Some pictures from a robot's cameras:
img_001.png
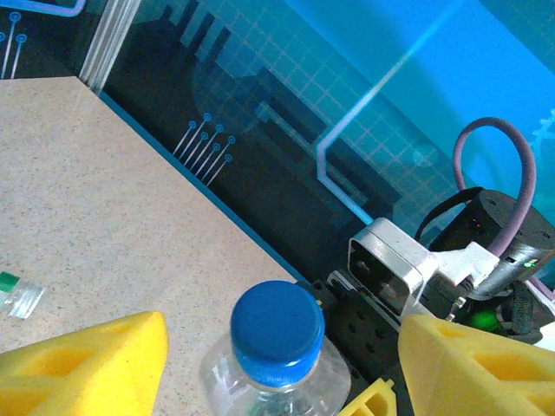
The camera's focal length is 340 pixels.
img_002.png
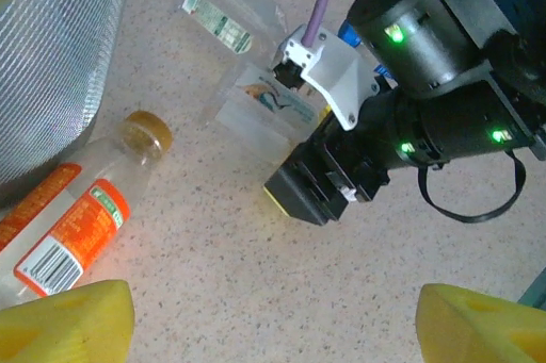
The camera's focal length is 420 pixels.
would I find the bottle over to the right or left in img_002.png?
left
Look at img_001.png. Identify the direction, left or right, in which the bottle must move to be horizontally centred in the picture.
right
